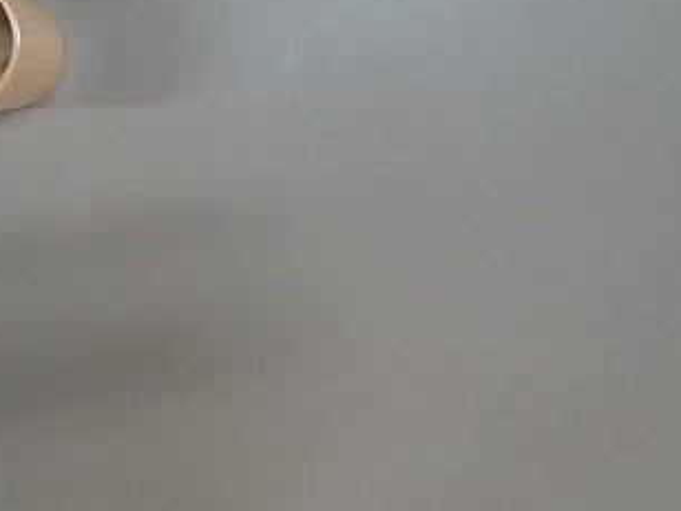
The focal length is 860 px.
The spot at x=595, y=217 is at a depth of 65.7 cm.
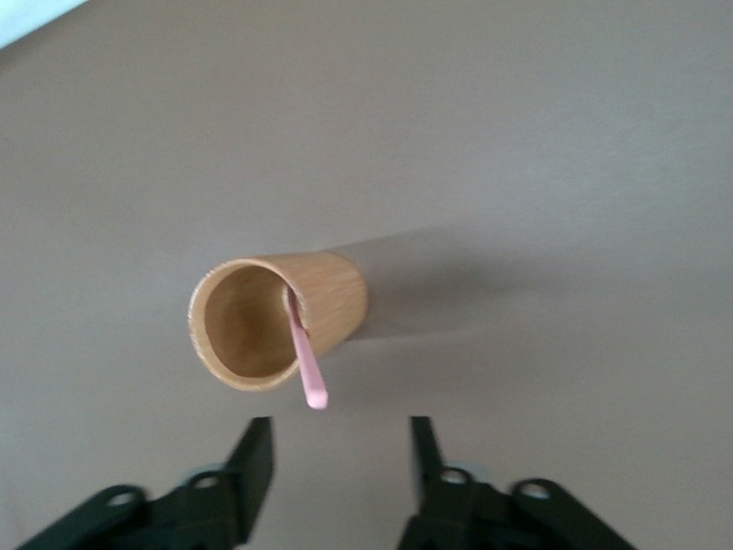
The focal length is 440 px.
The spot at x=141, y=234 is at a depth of 43.9 cm.
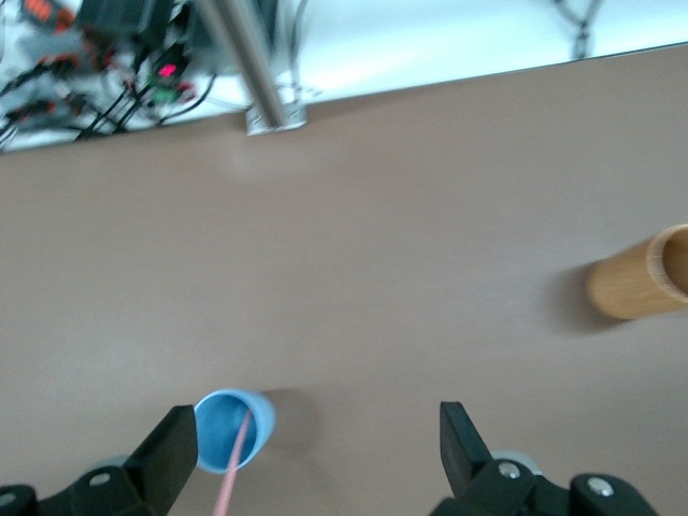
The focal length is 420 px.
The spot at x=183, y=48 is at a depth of 61.8 cm.
